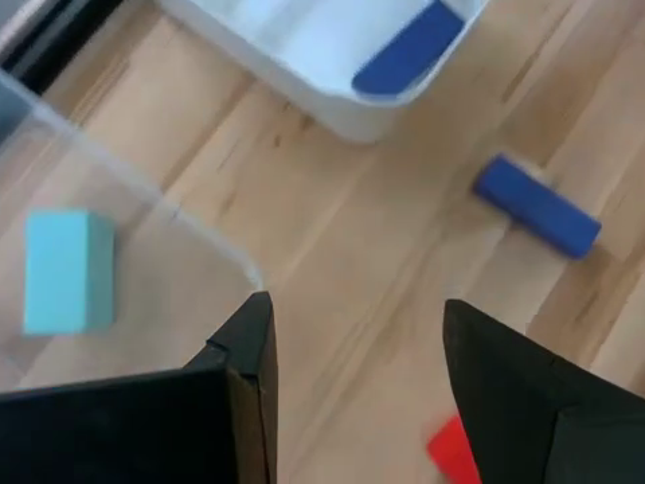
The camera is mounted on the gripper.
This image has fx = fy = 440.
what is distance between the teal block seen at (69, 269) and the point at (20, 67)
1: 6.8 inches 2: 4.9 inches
2
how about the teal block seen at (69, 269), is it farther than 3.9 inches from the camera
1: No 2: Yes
2
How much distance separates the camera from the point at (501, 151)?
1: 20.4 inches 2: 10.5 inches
2
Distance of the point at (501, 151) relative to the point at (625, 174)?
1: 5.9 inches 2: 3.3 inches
2
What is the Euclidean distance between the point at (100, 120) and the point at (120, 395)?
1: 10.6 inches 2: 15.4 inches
1
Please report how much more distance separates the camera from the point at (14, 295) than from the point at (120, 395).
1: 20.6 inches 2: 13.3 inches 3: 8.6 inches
3
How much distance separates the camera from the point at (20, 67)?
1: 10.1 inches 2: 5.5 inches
1
